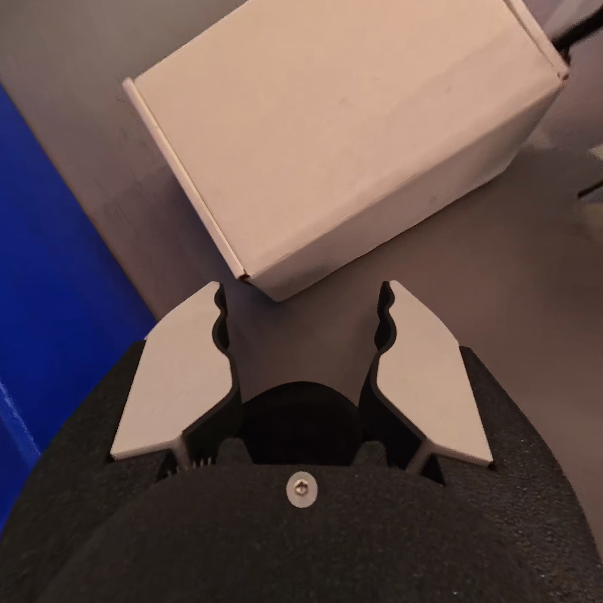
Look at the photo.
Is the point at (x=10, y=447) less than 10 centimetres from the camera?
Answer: No
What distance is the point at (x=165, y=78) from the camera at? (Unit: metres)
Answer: ~0.12 metres
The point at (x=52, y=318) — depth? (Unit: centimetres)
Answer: ~9 centimetres
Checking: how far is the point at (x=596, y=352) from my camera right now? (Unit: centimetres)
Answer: ~15 centimetres
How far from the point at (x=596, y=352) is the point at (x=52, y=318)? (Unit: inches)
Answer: ~10 inches
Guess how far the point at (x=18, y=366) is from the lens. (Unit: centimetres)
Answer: ~7 centimetres
